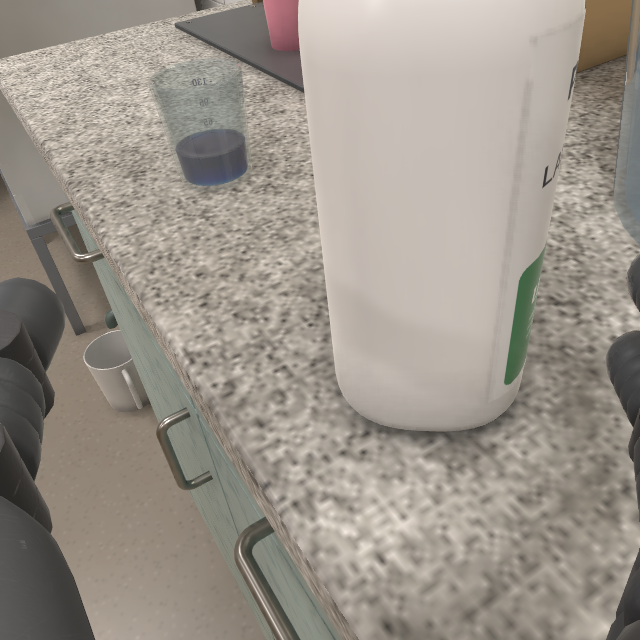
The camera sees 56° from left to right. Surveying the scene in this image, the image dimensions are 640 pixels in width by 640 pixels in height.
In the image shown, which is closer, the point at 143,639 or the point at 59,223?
the point at 59,223

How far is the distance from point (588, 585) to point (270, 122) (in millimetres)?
412

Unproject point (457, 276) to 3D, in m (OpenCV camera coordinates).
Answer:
(0.042, -0.013, 0.183)

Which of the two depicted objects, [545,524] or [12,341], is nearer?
[12,341]

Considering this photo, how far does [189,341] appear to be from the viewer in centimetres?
29.3

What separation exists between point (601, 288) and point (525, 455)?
0.372 feet

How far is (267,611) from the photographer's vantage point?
0.981 feet

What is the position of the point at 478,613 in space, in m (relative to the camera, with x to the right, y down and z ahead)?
(0.048, 0.090, 0.183)

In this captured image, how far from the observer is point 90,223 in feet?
1.309

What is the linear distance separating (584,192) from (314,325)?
0.639ft

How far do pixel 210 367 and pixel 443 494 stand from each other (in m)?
0.121

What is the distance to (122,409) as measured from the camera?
4.880 feet

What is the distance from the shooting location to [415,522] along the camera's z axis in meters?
0.208

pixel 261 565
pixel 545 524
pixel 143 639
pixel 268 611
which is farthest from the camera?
pixel 143 639

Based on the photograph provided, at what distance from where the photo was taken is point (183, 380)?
30.1 cm

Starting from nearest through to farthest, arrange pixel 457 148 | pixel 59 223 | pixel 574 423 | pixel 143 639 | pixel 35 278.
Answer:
1. pixel 457 148
2. pixel 574 423
3. pixel 59 223
4. pixel 143 639
5. pixel 35 278

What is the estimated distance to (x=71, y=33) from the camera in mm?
1351

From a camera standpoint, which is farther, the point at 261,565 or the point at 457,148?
the point at 261,565

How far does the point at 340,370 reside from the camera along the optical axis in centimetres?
23.8

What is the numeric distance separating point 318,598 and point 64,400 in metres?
1.490

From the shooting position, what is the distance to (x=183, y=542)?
1.207m

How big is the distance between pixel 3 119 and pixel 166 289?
4.257 ft

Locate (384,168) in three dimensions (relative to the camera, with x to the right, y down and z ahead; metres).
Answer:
(0.018, -0.041, 0.164)
